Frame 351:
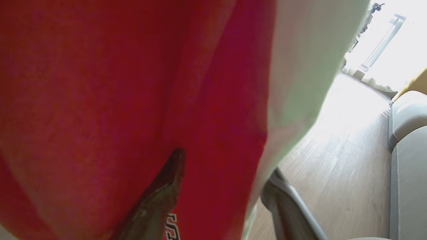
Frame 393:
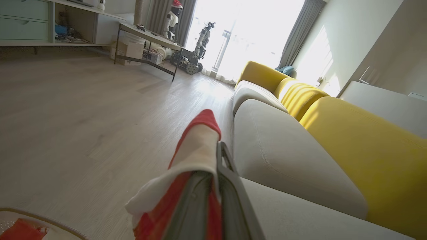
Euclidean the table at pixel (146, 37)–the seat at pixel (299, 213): 7 feet
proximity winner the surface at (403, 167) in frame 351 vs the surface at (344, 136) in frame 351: The surface at (403, 167) in frame 351
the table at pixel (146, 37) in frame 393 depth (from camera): 6 feet
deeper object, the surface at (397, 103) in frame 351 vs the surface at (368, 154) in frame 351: The surface at (397, 103) in frame 351
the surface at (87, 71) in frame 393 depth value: 5 feet
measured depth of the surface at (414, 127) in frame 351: 4 feet
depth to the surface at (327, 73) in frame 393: 7 feet
